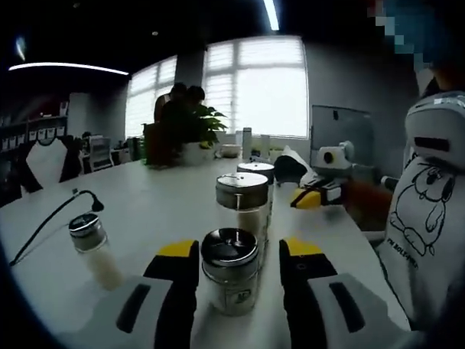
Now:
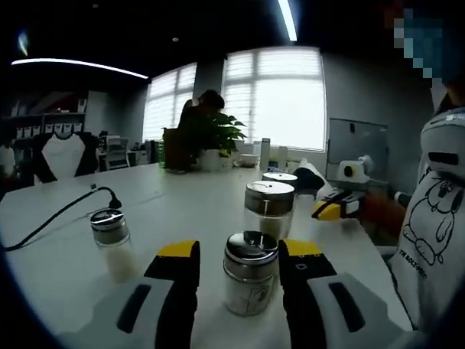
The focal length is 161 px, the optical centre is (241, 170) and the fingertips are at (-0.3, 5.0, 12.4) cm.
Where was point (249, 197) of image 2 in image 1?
[221, 191]
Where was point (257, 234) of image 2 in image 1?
[232, 230]
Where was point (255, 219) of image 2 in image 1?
[230, 214]
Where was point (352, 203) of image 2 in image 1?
[334, 190]
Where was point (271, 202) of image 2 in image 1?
[243, 195]
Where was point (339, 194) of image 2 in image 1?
[319, 181]
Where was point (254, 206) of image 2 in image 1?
[226, 200]
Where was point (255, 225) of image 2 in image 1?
[232, 220]
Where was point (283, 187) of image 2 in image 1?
[256, 178]
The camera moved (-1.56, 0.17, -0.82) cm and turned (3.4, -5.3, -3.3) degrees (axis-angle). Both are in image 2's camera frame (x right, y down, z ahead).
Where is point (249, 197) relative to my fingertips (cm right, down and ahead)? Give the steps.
Match in image 1: (221, 191)
Lens distortion: small
With the camera's turn undone = (221, 191) rotated by (-3.4, 5.3, 3.3) degrees = (234, 200)
Parallax in x = 234 - 249 = -15 px
Pixels from centre = 234 - 241 = -7 px
Depth = (focal length * move right - pixels from centre * move ahead) / parallax = (161 * (-1.56) - (-7) * (-0.82)) / (-15) = (-251.16 - 5.74) / (-15) = -256.9 / (-15) = 17.1 cm
Right of the camera = (x - centre x) * depth / focal length = (249 - 241) * 17.1 / 161 = 0.8 cm
Down from the camera = (y - centre y) * depth / focal length = (197 - 170) * 17.1 / 161 = 2.9 cm
From the fingertips = (right, down, depth) - fingertips = (0.8, 2.9, 17.1) - (-0.3, 5.0, 12.4) = (1.1, -2.1, 4.7) cm
Would closing now pinch that exact spot? no
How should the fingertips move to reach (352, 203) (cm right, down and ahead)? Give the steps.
Match in image 1: (334, 190)
Lens distortion: too large to triangulate
Estimated depth ~ 24.4 cm
Right of the camera ~ 20.9 cm
Down from the camera ~ 6.2 cm
From the fingertips = (right, down, depth) - fingertips = (20.9, 6.2, 24.4) - (-0.3, 5.0, 12.4) = (21.2, 1.2, 12.0) cm
Would closing now pinch that exact spot? no
